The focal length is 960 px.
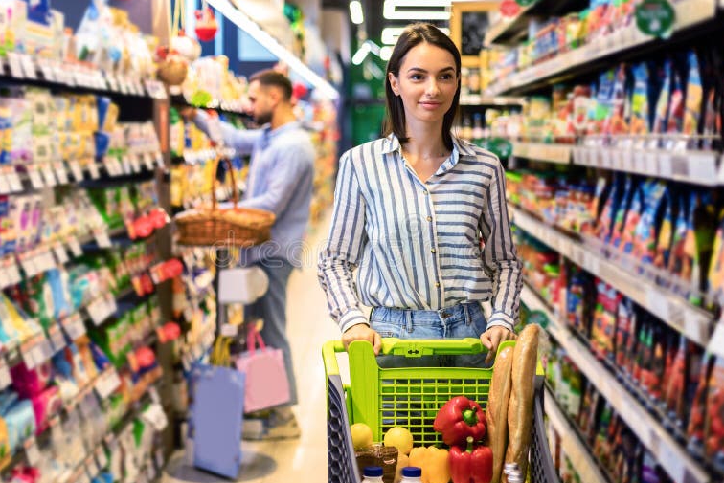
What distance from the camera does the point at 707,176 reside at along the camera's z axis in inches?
78.1

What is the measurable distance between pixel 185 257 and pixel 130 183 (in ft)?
2.17

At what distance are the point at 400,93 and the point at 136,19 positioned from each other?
2512 millimetres

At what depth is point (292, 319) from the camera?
8.36 metres

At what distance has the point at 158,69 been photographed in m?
4.53

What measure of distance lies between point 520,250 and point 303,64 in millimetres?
6877

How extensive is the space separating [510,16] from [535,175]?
3.07 feet

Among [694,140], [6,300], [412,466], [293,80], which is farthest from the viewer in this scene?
[293,80]

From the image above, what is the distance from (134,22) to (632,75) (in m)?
2.49

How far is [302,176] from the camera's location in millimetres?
5181

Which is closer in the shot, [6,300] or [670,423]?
[670,423]

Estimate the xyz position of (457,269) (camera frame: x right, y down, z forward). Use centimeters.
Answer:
(24, 7, 247)

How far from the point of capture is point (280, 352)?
4.88 m

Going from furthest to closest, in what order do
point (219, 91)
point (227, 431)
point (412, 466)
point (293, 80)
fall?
point (293, 80)
point (219, 91)
point (227, 431)
point (412, 466)

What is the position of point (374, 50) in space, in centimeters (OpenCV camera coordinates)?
(33, -489, 2453)

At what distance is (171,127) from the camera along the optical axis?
5.07 meters

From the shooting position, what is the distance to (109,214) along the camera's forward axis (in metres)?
4.02

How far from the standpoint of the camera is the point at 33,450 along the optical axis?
10.2 ft

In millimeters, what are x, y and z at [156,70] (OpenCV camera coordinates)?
(-971, -810, 4530)

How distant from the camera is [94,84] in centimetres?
359

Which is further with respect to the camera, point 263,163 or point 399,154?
point 263,163

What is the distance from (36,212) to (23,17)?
65 centimetres

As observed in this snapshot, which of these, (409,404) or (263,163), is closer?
(409,404)
